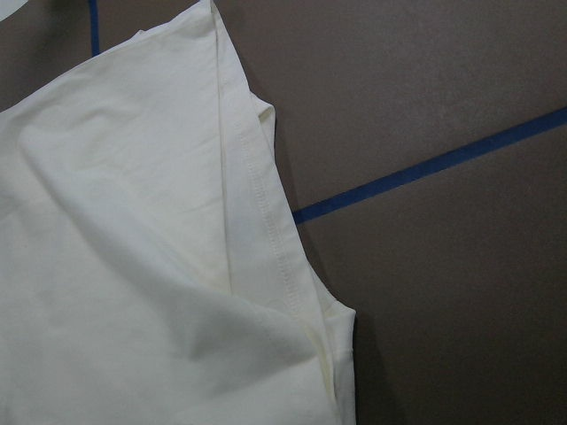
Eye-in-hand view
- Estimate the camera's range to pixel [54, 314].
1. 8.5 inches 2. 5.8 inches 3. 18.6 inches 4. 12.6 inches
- 4.
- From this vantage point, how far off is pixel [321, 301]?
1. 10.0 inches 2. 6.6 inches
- 1.
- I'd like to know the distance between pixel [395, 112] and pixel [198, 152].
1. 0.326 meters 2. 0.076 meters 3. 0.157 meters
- 3.
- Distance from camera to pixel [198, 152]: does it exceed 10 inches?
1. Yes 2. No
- 1.
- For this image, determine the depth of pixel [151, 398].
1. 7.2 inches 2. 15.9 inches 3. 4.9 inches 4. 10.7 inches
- 4.
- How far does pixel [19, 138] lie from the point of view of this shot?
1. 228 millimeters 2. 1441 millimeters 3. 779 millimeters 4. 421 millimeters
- 4.
